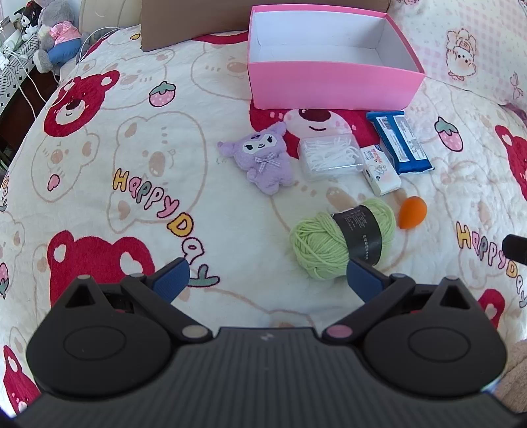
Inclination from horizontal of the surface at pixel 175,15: 72°
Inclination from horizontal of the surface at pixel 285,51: 7°
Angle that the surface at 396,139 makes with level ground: 10°
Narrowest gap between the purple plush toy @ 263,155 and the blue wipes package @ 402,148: 14.2 cm
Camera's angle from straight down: 21°
